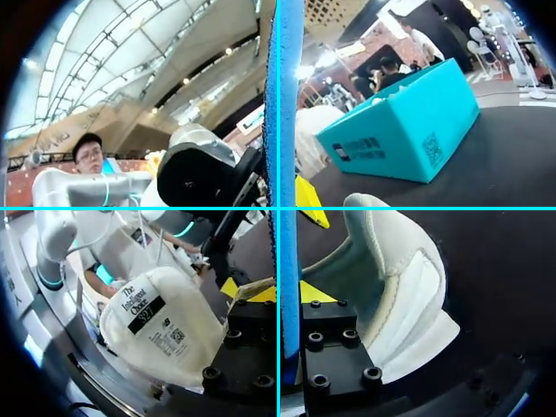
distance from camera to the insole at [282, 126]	5.0 cm
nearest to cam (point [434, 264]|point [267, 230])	point [434, 264]
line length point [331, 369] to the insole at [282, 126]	7.9 cm
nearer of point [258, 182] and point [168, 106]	point [258, 182]
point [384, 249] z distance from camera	7.4 cm
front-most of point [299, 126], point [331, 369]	point [331, 369]
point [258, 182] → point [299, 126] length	90.7 cm
